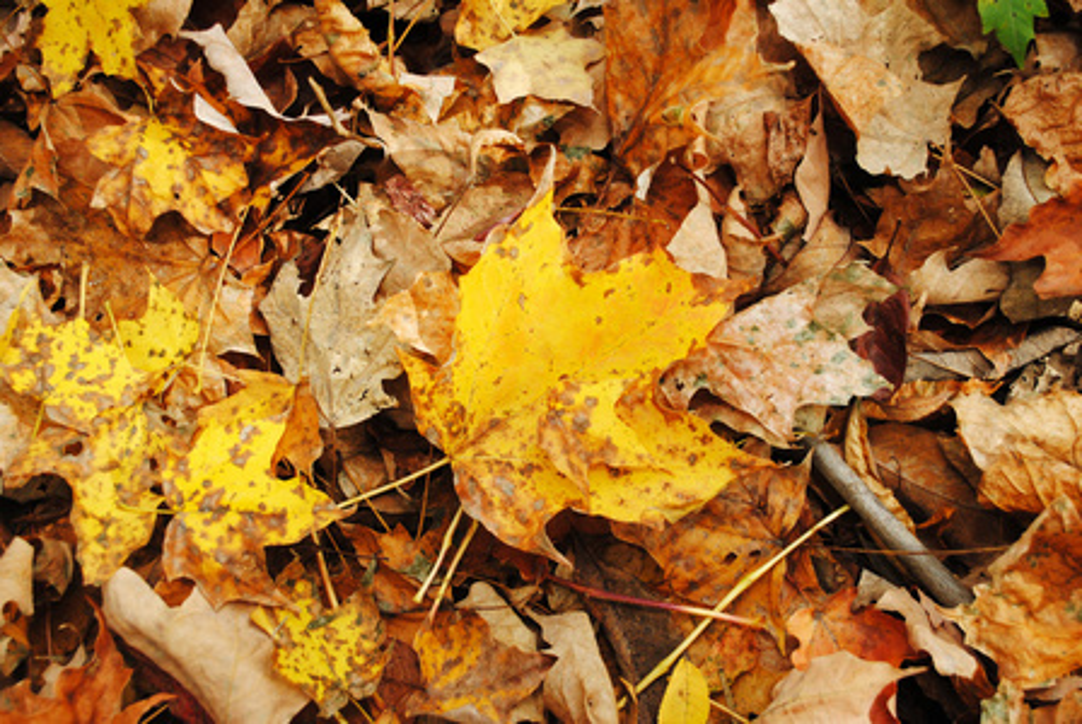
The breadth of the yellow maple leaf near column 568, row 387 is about 0.116 m.
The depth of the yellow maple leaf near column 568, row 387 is 0.309 m.
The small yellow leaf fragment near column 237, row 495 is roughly 0.065 m across.
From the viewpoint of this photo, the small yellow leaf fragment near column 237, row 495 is 0.311 m away.
